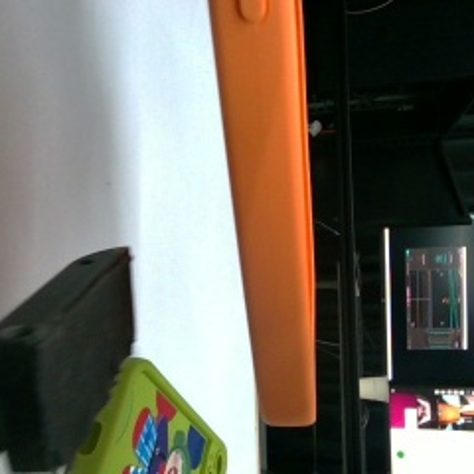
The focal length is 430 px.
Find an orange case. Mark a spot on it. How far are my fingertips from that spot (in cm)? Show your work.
Where the fingertips would meet: pixel (300, 262), depth ≈ 11.2 cm
Orange case: pixel (255, 24), depth ≈ 6.1 cm
Forward = object depth − fingertip depth = 6.1 − 11.2 = -5.1 cm
Right of the fingertips ≈ -1.0 cm
Down from the fingertips ≈ -3.7 cm
Total distance = √(forward² + right² + down²) = √((-5.1)² + (-1.0)² + (-3.7)²) = 6.4 cm
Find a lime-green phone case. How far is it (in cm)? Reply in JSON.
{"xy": [151, 437], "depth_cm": 19.1}
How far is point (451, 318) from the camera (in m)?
1.89
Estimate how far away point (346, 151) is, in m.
1.34
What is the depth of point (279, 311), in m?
0.08
